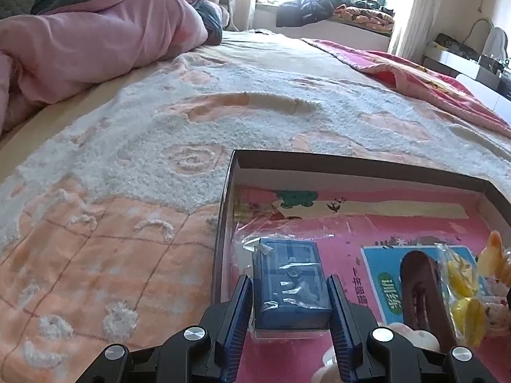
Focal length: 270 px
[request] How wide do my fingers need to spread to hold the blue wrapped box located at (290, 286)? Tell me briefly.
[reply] Around 2.9 cm across.
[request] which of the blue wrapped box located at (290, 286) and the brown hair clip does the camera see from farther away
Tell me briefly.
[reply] The brown hair clip.
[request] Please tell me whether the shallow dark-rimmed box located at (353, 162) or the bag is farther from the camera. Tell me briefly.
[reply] Farther: the shallow dark-rimmed box
